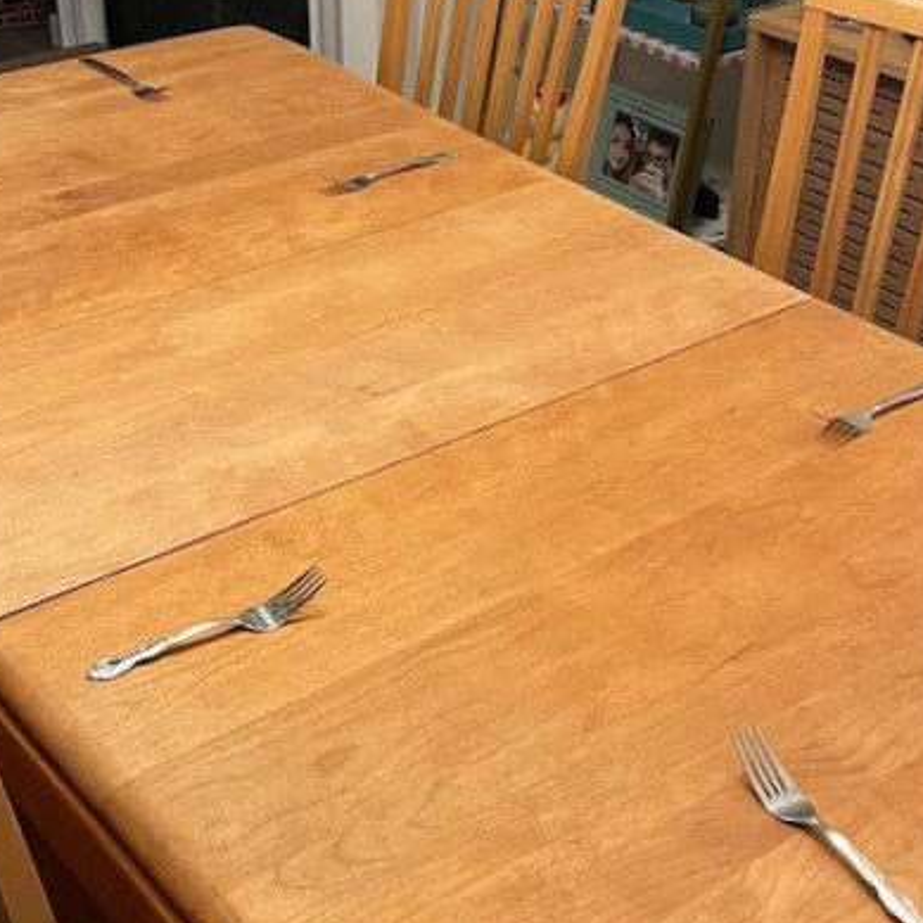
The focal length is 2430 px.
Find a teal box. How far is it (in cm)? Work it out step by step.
Pixel: (677, 15)
Opposite edges: (627, 10), (748, 22)
Size in pixels = sqrt((748 - 627)**2 + (22 - 10)**2) = 122 px
Real size ~ 19.0 cm
Depth = focal length * real size / size in pixels = 2430 * 19.0 / 122 = 378.4 cm
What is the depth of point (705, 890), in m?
1.944
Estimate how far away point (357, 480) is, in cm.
227.0
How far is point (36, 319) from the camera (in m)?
2.484
